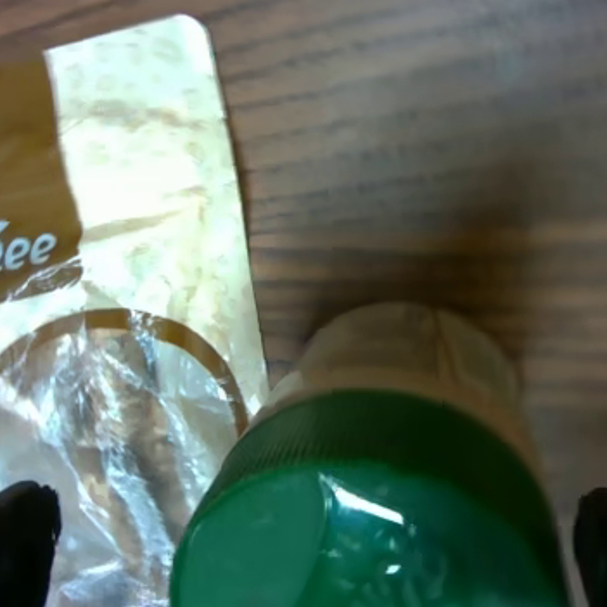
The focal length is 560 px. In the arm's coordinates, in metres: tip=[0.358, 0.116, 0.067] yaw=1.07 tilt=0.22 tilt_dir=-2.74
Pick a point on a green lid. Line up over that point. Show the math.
Green lid: pixel (367, 521)
Spot straight below the gripper: (325, 515)
Gap right in the image ≈ 0.009 m
Gap up in the image ≈ 0.013 m
Image right, in the arm's axes = (cos(yaw), sin(yaw)) = (cos(1.07), sin(1.07)) = (0.480, 0.877)
Image up, in the arm's axes = (-sin(yaw), cos(yaw)) = (-0.877, 0.480)
Move = gap right × image right + gap up × image up = 0.009 × (0.480, 0.877) + 0.013 × (-0.877, 0.480) = (-0.007, 0.014) m
Target = tip + move = (0.358, 0.116) + (-0.007, 0.014) = (0.351, 0.130) m
Length of the move = √((-0.007)² + 0.014²) = 0.016 m
Lined up to begin with (within 0.02 m)? 0.016 < 0.02, so yes
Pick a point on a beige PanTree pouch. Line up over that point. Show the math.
Beige PanTree pouch: pixel (40, 260)
Spot straight below the gripper: (325, 515)
Gap right in the image ≈ -0.089 m
Gap up in the image ≈ 0.030 m
Image right, in the arm's axes = (cos(yaw), sin(yaw)) = (cos(1.07), sin(1.07)) = (0.480, 0.877)
Image up, in the arm's axes = (-sin(yaw), cos(yaw)) = (-0.877, 0.480)
Move = gap right × image right + gap up × image up = -0.089 × (0.480, 0.877) + 0.030 × (-0.877, 0.480) = (-0.069, -0.064) m
Target = tip + move = (0.358, 0.116) + (-0.069, -0.064) = (0.289, 0.052) m
Length of the move = √((-0.069)² + (-0.064)²) = 0.094 m
Lined up to begin with (within 0.02 m)? 0.094 ≥ 0.02, so no
